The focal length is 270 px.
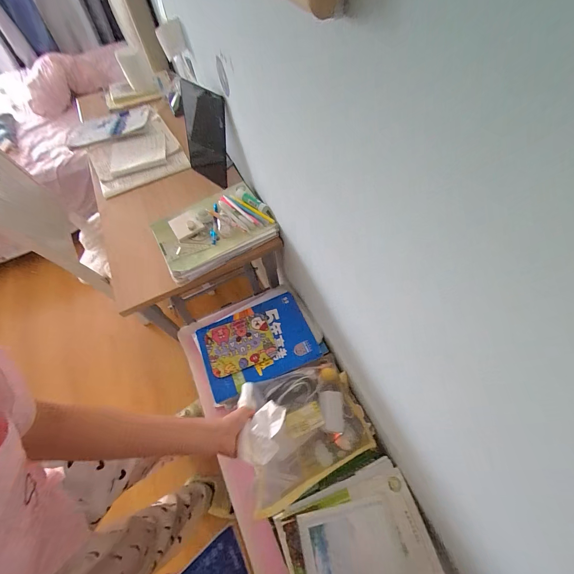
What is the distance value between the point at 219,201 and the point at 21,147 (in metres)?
1.466

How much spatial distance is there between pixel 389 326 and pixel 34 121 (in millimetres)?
2142

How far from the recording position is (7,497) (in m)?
0.227

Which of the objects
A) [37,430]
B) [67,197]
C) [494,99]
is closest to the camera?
[37,430]

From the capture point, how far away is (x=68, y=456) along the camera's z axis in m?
0.357

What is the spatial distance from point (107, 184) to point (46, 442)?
802mm

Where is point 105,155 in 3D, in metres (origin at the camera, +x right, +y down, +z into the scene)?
(-0.651, -0.473, 0.986)

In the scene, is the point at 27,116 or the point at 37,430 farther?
the point at 27,116

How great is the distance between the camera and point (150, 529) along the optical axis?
0.725 metres

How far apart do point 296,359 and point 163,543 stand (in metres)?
0.590

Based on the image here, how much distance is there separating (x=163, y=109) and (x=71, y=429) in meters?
1.176

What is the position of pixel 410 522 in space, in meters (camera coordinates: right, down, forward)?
(0.268, 0.514, 0.599)

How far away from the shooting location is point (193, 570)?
0.478m

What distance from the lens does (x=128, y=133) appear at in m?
0.994

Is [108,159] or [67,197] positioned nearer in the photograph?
[108,159]

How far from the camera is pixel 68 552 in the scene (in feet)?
1.199

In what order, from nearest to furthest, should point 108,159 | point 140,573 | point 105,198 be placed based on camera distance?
point 140,573 → point 105,198 → point 108,159

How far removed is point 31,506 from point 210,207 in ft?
2.246

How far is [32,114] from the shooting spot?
153.4 centimetres

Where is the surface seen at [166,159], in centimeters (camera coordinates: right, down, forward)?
(-40.8, -43.4, 93.4)

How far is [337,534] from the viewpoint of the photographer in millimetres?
596

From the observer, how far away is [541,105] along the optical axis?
0.423 meters

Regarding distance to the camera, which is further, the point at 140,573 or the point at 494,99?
the point at 140,573
